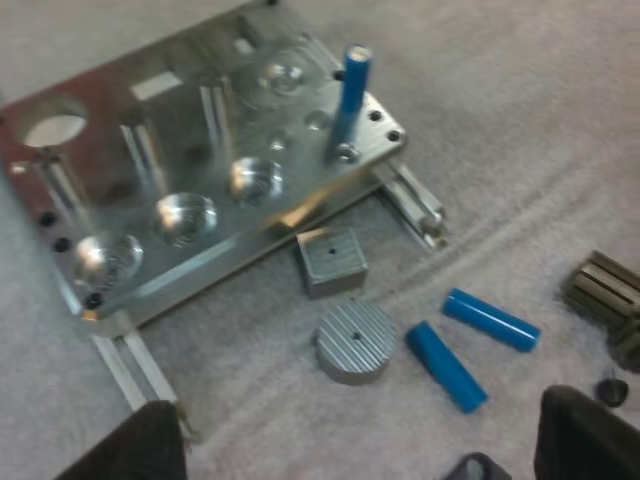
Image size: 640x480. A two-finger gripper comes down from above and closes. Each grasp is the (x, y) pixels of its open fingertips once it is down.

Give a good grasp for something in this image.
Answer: [[477, 346], [499, 300]]

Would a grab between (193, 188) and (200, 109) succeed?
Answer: No

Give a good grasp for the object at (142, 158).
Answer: [[113, 157], [175, 139]]

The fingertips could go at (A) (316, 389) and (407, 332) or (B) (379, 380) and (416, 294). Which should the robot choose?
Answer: A

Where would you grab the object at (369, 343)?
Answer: [[302, 335], [406, 358]]

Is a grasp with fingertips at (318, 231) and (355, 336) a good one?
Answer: No

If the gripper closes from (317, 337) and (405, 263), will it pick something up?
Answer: No

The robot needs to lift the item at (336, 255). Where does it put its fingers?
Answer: [[283, 299], [379, 248]]

